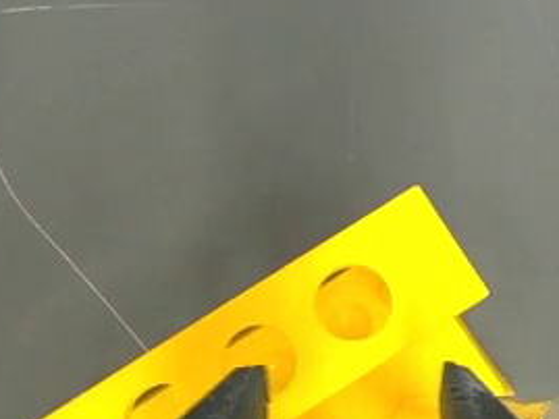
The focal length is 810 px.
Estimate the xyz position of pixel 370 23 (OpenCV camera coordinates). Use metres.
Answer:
(0.039, -0.078, 0.349)

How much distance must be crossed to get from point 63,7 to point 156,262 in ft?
0.391

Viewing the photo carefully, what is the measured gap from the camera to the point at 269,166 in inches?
13.27

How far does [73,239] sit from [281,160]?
0.296 feet

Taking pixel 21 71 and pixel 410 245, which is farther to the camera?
pixel 21 71

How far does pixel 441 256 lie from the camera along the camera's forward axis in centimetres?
23.0

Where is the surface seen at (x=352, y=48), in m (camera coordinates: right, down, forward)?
(0.031, -0.067, 0.347)

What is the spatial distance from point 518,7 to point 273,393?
208mm

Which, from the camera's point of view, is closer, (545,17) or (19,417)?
(19,417)

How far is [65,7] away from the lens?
36.2cm

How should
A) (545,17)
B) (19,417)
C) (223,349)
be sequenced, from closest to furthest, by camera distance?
(223,349) → (19,417) → (545,17)

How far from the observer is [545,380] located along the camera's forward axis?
1.009ft

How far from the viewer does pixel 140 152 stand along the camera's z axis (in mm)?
343

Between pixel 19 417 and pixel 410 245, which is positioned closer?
pixel 410 245

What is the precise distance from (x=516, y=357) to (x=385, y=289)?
10.7 centimetres

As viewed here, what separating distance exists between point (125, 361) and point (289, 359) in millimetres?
115

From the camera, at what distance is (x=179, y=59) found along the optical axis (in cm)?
35.2

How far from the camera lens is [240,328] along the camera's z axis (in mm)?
231

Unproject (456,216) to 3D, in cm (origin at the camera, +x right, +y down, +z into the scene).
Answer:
(7.2, 0.3, 32.6)

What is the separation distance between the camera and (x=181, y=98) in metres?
0.347

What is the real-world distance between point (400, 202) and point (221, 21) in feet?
0.500

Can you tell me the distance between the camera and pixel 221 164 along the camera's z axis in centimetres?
33.9

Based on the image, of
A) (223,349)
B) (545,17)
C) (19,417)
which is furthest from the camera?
(545,17)
